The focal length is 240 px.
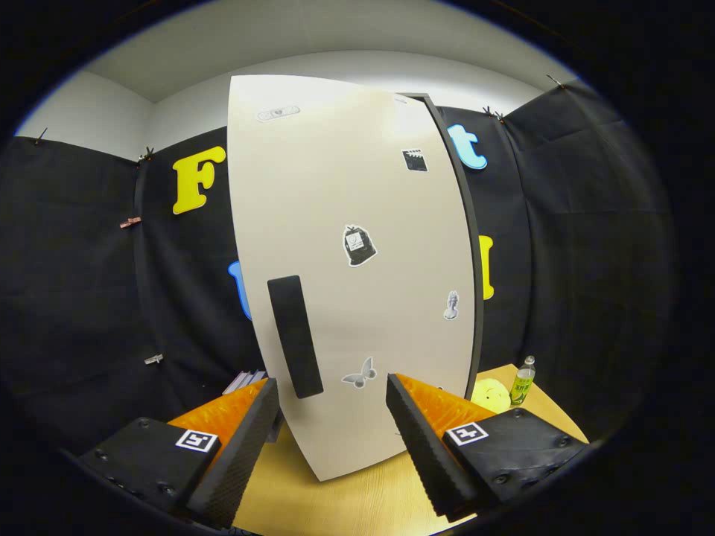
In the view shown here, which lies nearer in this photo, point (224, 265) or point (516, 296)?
point (224, 265)

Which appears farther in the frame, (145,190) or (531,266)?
(531,266)

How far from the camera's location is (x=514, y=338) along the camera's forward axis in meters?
0.949

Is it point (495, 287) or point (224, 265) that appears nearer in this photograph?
point (224, 265)

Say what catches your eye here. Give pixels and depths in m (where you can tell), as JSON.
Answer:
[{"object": "tall white shoe cabinet door", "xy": [360, 246]}, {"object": "wooden table", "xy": [367, 499]}, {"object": "green-labelled bottle", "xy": [523, 380], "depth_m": 0.487}]

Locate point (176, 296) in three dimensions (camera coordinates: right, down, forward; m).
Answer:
(-0.700, 0.123, 0.754)

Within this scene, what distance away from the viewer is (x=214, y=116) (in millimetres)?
734

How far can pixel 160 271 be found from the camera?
2.407 ft

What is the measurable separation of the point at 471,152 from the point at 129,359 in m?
1.681

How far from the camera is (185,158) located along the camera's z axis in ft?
2.329

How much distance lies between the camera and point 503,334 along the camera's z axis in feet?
3.091

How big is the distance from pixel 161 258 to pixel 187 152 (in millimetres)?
513

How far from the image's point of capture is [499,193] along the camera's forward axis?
2.871 ft

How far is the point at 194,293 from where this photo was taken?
767 mm

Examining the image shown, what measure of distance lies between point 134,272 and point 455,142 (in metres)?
1.449

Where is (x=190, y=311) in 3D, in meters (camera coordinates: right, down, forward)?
(-0.636, 0.188, 0.763)

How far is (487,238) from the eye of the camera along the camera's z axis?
0.889 m

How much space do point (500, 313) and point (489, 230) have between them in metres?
0.412
